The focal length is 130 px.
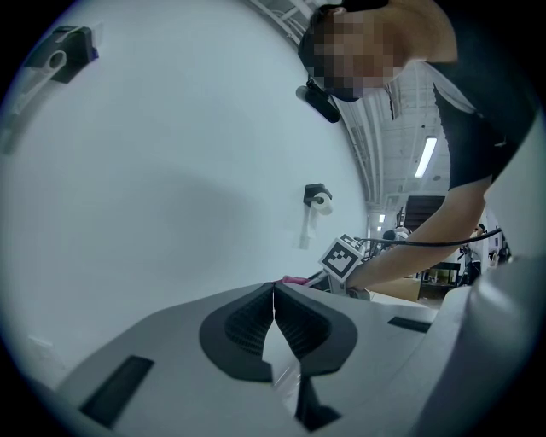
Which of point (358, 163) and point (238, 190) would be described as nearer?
point (238, 190)

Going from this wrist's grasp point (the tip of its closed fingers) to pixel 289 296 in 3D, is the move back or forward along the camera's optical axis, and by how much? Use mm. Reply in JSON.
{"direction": "back", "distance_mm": 30}

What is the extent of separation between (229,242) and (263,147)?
35.6cm

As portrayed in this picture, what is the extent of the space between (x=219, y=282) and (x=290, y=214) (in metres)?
0.385

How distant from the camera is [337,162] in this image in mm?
1127

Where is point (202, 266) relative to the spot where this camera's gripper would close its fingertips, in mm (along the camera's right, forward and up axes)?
(-184, 186, -67)

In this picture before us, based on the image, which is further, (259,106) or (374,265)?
(259,106)

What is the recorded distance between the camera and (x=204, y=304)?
0.065 m

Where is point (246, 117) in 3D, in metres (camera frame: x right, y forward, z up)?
(-0.089, 0.377, 0.357)

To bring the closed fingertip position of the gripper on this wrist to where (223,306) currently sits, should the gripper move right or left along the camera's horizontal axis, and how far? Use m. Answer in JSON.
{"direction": "left", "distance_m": 0.036}

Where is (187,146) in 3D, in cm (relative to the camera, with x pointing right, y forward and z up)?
(-20.6, 25.8, 17.9)

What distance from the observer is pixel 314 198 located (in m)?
0.617

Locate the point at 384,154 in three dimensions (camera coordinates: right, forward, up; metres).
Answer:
(2.265, 1.955, 1.305)

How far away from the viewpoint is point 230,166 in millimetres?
351

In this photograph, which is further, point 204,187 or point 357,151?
point 357,151

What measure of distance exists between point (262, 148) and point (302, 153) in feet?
0.991

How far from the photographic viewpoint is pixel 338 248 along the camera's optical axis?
0.240m

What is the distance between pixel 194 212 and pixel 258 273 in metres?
0.287

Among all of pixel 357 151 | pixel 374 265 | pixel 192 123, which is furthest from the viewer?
pixel 357 151

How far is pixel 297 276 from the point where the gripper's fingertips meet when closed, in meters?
0.571

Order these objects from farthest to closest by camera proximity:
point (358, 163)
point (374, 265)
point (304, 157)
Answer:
point (358, 163) > point (304, 157) > point (374, 265)

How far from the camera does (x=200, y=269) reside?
0.293 metres

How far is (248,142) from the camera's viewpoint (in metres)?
0.392

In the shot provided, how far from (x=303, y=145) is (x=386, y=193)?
367.0 cm

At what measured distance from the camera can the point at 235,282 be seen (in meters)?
0.364

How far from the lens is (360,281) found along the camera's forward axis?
21.4 centimetres

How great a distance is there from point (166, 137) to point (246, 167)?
23.6 centimetres
